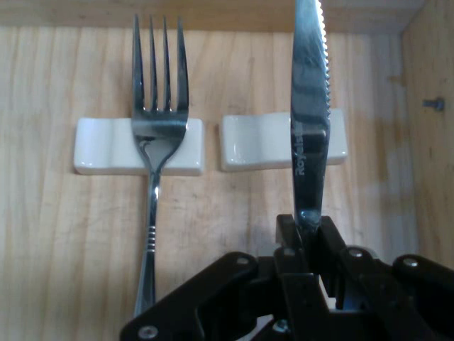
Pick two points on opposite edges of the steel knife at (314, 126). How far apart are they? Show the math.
Actual size: about 1.5 cm
Endpoints: (290, 126), (330, 126)
Size in the image = 330 - 290 = 40 px
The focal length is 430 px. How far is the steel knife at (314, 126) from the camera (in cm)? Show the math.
Distance from the camera = focal length * actual size / size in the image = 430 * 1.5 / 40 = 16.1 cm
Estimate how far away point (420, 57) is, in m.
0.263
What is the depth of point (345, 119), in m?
0.276
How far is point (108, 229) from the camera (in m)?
0.257
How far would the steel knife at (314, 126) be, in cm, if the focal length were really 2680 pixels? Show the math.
Distance from the camera = focal length * actual size / size in the image = 2680 * 1.5 / 40 = 100.5 cm
